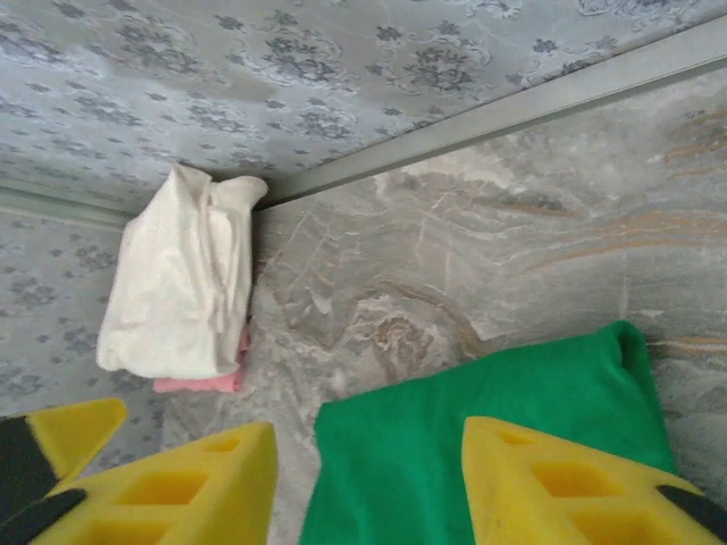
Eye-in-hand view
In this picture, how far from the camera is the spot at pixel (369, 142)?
37.3 cm.
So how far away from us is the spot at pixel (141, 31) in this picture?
25.2 cm.
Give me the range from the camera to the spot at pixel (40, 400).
57.2 cm.
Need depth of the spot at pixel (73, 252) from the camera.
60.7 cm.
